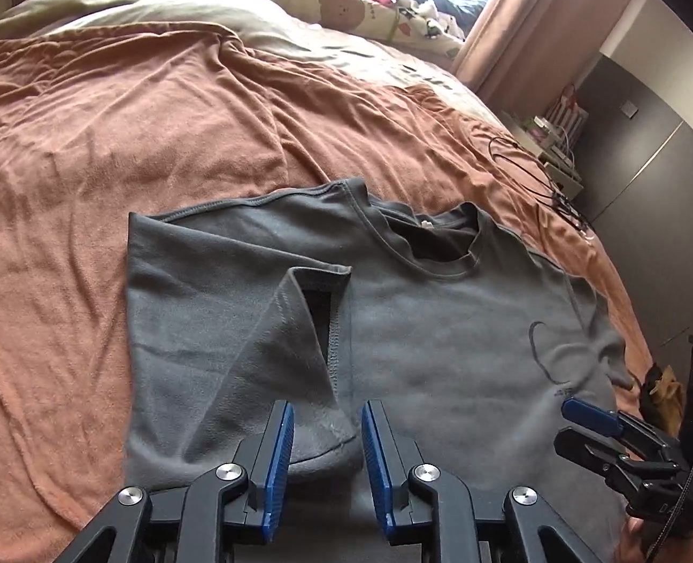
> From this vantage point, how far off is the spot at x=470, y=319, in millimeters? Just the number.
349
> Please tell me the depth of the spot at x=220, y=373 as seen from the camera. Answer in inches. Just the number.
8.3
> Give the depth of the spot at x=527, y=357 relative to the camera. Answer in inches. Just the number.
13.9
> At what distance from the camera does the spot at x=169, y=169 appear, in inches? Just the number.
11.8
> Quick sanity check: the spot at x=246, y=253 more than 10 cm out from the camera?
Yes
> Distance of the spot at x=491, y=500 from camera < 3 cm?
No
